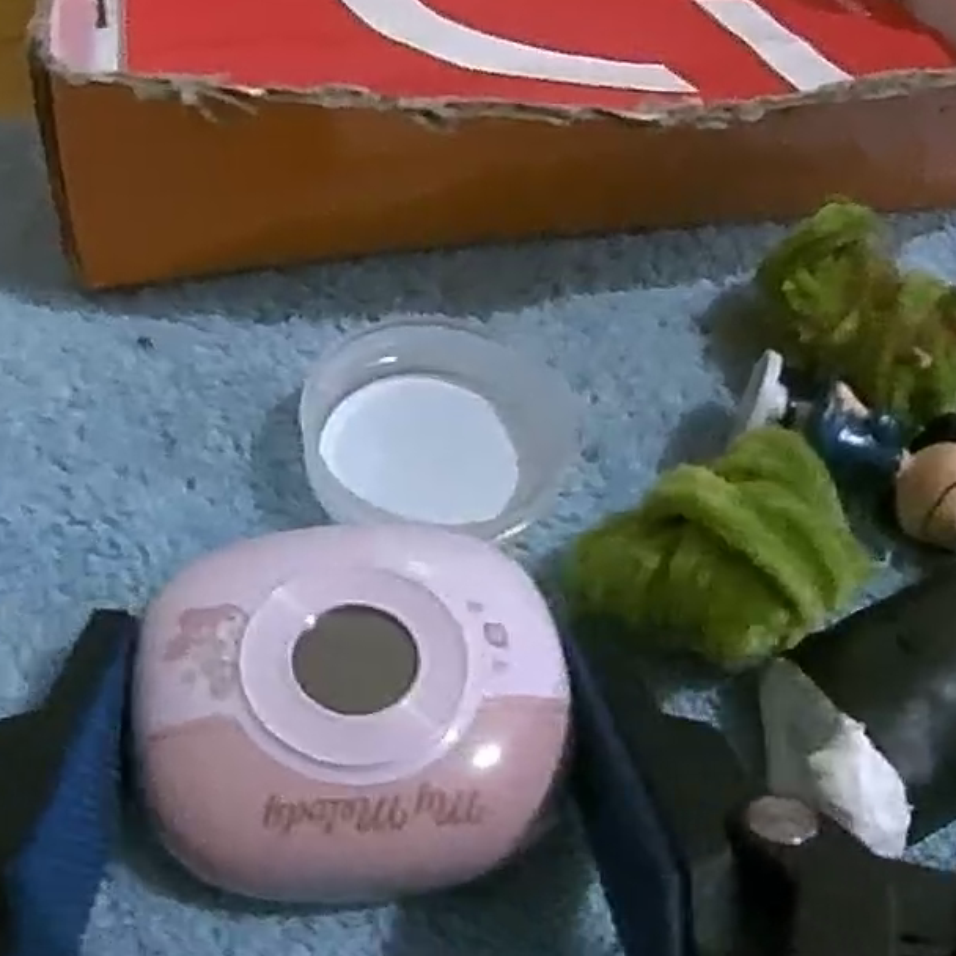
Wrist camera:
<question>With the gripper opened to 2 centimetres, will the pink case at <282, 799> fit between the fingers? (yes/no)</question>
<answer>No.</answer>
